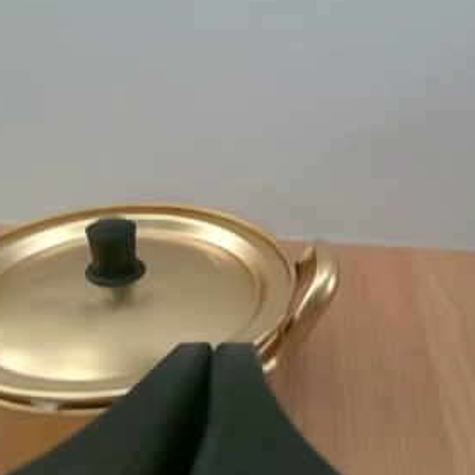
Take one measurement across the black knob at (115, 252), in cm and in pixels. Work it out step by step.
Physical size ≈ 3.1 cm
Opposite edges: (115, 218), (115, 286)
Size in pixels = 286 - 218 = 68 px
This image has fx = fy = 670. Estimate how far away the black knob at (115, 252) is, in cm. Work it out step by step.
Distance = focal length · physical size / size in pixels = 670 · 3.1 / 68 = 30.5 cm
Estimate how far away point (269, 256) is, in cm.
33.8
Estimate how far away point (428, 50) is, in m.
0.443
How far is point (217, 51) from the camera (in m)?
0.451
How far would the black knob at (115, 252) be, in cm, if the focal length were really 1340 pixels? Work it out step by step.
Distance = focal length · physical size / size in pixels = 1340 · 3.1 / 68 = 61.1 cm
